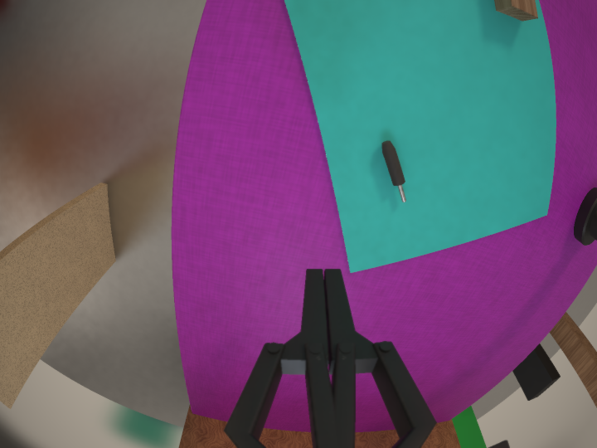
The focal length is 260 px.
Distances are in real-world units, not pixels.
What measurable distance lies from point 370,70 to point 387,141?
0.056m

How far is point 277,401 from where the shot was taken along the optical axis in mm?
386

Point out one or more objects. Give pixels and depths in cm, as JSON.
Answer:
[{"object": "plug", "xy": [394, 167], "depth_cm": 18.5}]

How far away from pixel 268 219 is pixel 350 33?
16.5 centimetres

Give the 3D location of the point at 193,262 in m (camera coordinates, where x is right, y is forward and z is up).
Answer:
(-0.106, 0.243, -0.039)

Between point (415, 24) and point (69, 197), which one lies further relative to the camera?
point (69, 197)

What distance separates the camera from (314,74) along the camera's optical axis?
0.538ft

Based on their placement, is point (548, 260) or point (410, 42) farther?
point (548, 260)

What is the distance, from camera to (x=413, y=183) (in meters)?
0.202

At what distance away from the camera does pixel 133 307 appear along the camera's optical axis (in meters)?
1.465

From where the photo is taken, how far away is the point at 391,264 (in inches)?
9.54

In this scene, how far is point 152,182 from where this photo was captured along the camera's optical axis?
1064 mm

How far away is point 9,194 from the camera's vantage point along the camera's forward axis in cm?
105.5

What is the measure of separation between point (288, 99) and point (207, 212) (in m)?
0.117

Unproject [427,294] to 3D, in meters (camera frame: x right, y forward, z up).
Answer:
(0.149, 0.263, -0.081)

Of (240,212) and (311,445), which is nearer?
(240,212)

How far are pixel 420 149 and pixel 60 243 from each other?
4.149 feet

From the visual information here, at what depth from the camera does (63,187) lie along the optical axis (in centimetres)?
105.9
